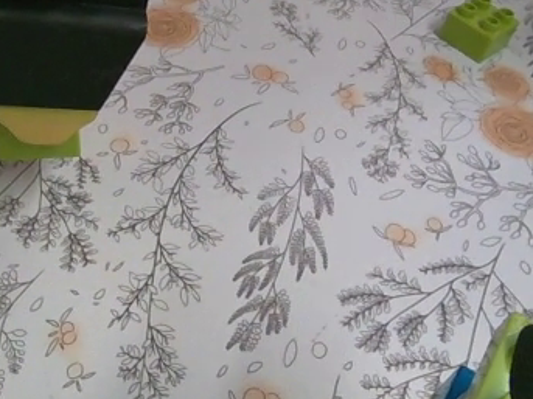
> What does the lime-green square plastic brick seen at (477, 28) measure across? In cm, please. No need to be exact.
4 cm
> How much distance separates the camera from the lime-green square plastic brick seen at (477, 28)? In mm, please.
354 mm
